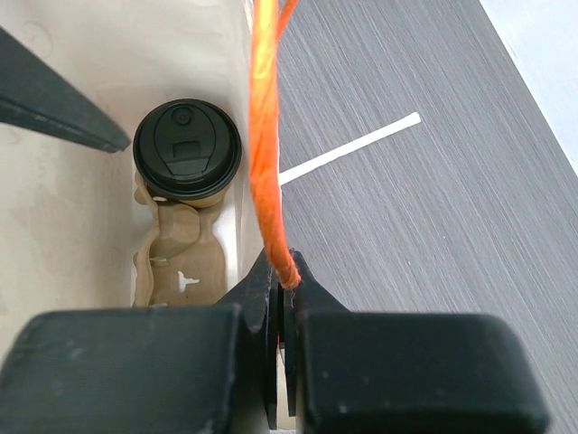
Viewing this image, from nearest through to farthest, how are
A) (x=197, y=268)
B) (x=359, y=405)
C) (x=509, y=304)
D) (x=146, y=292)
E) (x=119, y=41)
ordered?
(x=359, y=405), (x=119, y=41), (x=146, y=292), (x=197, y=268), (x=509, y=304)

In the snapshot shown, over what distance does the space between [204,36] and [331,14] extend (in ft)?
1.069

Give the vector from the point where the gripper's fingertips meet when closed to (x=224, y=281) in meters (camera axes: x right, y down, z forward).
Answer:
(-0.067, 0.051, 0.228)

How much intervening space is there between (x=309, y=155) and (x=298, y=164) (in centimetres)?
1.9

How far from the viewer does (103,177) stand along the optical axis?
0.307 metres

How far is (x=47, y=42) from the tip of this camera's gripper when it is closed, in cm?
19.2

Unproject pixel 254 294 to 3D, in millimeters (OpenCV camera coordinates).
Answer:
(-10, 21, 94)

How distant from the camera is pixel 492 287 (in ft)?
1.521

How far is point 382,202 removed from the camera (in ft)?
1.480

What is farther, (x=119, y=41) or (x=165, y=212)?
(x=165, y=212)

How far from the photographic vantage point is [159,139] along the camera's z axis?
284 millimetres

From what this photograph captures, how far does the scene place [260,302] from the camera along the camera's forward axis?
0.088 meters

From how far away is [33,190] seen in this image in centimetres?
22.0

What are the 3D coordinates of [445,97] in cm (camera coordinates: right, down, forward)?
(22.5, -17.3, 50.9)

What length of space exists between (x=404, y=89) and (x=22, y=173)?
0.456 meters

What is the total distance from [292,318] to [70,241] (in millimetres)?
250

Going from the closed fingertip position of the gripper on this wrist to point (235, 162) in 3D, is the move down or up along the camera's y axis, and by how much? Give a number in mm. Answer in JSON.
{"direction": "up", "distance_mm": 64}

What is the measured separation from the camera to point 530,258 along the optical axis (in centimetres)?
48.6

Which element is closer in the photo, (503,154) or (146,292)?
(146,292)

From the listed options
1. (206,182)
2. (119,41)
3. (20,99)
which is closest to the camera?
(20,99)

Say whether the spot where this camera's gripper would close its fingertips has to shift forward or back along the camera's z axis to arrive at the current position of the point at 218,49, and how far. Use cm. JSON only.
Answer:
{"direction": "forward", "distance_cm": 9.8}

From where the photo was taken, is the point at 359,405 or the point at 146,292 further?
the point at 146,292

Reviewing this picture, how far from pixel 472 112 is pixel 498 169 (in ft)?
0.300

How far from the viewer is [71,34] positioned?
0.701 ft

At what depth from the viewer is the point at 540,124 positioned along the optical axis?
540mm

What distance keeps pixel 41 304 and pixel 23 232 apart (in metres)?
0.052

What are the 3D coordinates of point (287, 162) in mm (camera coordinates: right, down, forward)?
(-3, -66, 433)
